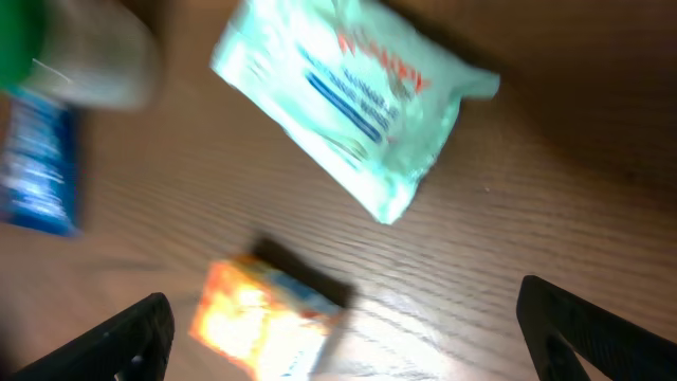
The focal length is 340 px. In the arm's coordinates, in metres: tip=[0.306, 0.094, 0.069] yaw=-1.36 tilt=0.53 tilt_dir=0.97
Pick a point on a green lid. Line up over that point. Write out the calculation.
Green lid: at (24, 48)
Going straight down, the gripper lands at: (396, 252)
Error right in the picture ≈ -0.175 m
Error up in the picture ≈ 0.100 m
Picture right, in the arm's axes = (cos(yaw), sin(yaw)) = (cos(-1.36), sin(-1.36)) = (0.209, -0.978)
Picture up, in the arm's axes = (-sin(yaw), cos(yaw)) = (0.978, 0.209)
Move = error right * picture right + error up * picture up = -0.175 * (0.209, -0.978) + 0.100 * (0.978, 0.209) = (0.061, 0.192) m
New position = tip + move = (0.306, 0.094) + (0.061, 0.192) = (0.367, 0.286) m
Distance to move = sqrt(0.061^2 + 0.192^2) = 0.201 m
Lined up already (within 0.02 m)? 0.201 >= 0.02, so no
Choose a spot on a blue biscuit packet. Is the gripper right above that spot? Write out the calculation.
Blue biscuit packet: at (38, 158)
Going straight down, the gripper lands at: (396, 252)
Error right in the picture ≈ -0.281 m
Error up in the picture ≈ 0.048 m
Picture right, in the arm's axes = (cos(yaw), sin(yaw)) = (cos(-1.36), sin(-1.36)) = (0.209, -0.978)
Picture up, in the arm's axes = (-sin(yaw), cos(yaw)) = (0.978, 0.209)
Move = error right * picture right + error up * picture up = -0.281 * (0.209, -0.978) + 0.048 * (0.978, 0.209) = (-0.012, 0.285) m
New position = tip + move = (0.306, 0.094) + (-0.012, 0.285) = (0.294, 0.379) m
Distance to move = sqrt((-0.012)^2 + 0.285^2) = 0.285 m
Lined up (within 0.02 m)? 0.285 >= 0.02, so no
